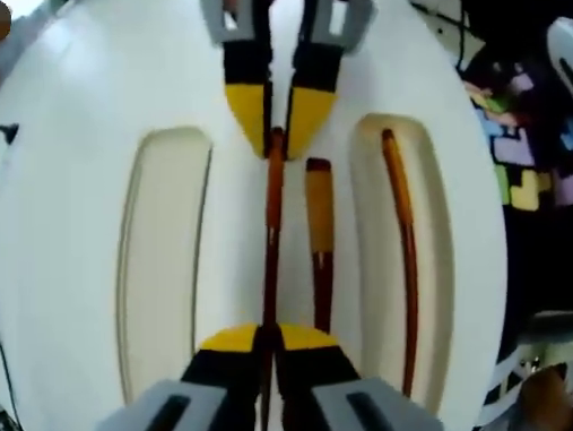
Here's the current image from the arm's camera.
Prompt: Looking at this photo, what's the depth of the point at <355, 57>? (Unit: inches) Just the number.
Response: 6.4

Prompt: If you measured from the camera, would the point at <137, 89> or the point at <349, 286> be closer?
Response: point at <349, 286>

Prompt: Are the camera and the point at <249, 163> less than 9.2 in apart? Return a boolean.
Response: True

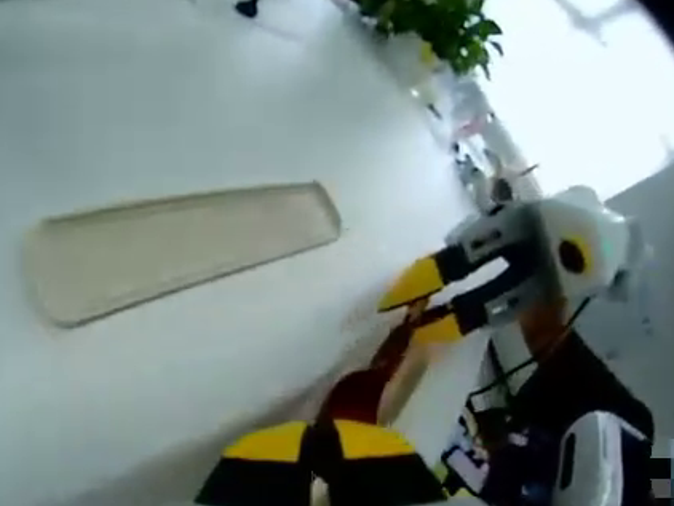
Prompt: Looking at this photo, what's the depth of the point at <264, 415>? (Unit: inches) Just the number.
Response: 5.9

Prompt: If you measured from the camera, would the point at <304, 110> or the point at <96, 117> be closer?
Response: point at <96, 117>

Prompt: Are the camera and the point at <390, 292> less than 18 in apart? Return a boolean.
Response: True

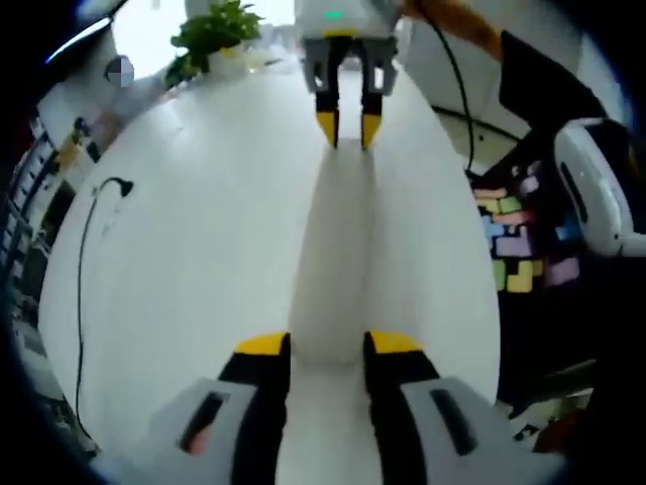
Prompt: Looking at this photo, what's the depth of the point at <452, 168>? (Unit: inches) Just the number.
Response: 10.2

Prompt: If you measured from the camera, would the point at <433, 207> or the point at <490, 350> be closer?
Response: point at <490, 350>

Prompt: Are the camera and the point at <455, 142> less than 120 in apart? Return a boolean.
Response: True

